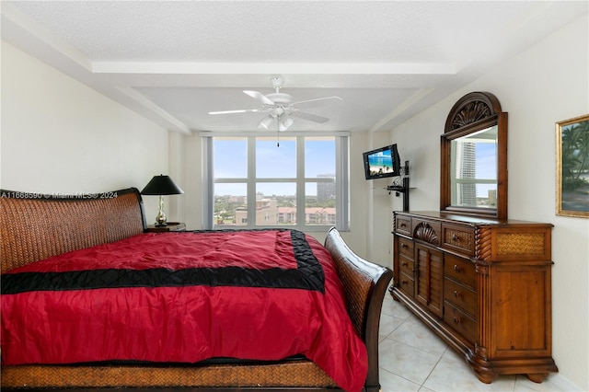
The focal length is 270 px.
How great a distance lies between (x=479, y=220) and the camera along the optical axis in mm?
2158

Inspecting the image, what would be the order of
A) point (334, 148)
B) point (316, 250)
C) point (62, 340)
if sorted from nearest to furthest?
1. point (62, 340)
2. point (316, 250)
3. point (334, 148)

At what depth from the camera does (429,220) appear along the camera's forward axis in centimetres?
258

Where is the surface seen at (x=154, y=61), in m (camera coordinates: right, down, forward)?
(-1.26, -1.21, 2.44)

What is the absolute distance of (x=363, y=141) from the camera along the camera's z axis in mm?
5109

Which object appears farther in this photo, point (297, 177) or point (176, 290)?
point (297, 177)

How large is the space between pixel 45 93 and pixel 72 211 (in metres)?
1.04

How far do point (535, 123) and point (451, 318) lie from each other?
1652 mm

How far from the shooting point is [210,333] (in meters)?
1.51

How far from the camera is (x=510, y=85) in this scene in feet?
7.38

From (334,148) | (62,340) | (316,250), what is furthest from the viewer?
(334,148)

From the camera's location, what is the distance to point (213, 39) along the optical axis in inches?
82.6

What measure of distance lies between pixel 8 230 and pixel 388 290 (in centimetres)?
384

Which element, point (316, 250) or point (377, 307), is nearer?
point (377, 307)

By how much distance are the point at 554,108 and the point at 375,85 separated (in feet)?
4.60

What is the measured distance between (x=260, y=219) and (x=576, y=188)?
4.31 meters

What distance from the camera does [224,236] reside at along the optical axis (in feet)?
9.45

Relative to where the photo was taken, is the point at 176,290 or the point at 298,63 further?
the point at 298,63

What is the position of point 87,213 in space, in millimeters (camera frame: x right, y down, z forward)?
(-1981, 163, 2613)

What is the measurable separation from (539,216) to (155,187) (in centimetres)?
404

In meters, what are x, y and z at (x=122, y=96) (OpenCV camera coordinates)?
(-1.94, -1.13, 3.07)

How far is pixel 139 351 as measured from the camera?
4.94 feet

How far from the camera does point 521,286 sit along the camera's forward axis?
1.89 meters
